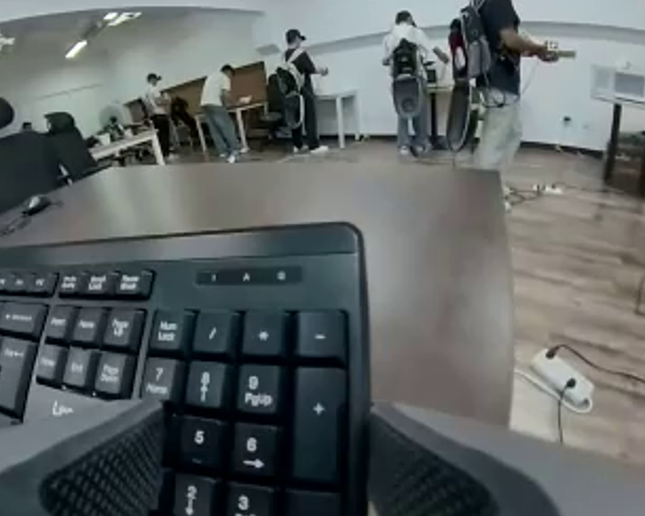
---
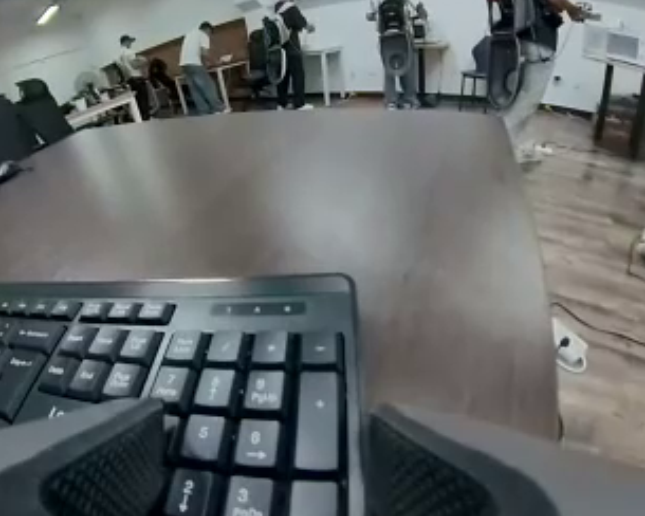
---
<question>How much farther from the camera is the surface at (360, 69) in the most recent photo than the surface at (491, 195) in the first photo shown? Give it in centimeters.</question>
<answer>353 cm.</answer>
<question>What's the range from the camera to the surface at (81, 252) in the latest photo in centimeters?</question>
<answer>25 cm.</answer>
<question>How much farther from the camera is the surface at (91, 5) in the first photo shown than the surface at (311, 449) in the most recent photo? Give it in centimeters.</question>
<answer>197 cm.</answer>
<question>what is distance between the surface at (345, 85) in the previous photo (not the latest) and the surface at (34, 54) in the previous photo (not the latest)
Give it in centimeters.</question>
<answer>625 cm.</answer>
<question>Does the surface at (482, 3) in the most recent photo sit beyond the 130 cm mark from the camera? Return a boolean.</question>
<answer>True</answer>
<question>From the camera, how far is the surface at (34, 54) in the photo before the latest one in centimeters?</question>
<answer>411 cm.</answer>
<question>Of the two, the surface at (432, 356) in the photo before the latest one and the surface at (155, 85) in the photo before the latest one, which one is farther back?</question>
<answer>The surface at (155, 85) in the photo before the latest one.</answer>
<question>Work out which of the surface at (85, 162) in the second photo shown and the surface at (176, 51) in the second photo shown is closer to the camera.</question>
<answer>The surface at (85, 162) in the second photo shown.</answer>
